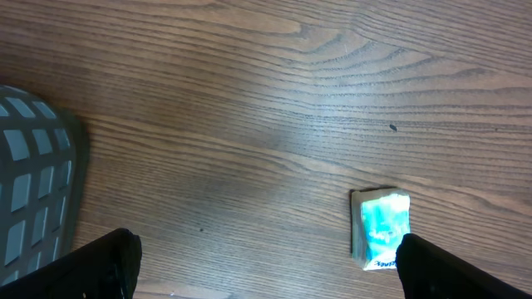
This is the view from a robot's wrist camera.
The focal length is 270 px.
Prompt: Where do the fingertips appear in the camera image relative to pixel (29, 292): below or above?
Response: Above.

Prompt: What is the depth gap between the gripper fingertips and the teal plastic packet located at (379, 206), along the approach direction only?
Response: 0.131 m.

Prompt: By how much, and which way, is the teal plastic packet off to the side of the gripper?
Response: Right: 0.104 m.

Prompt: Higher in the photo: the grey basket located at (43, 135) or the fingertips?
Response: The grey basket located at (43, 135).

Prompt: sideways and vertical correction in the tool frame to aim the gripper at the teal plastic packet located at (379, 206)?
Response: Right: 0.104 m, then down: 0.084 m.

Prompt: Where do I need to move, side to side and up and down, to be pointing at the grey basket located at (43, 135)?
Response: Left: 0.154 m, then up: 0.000 m.

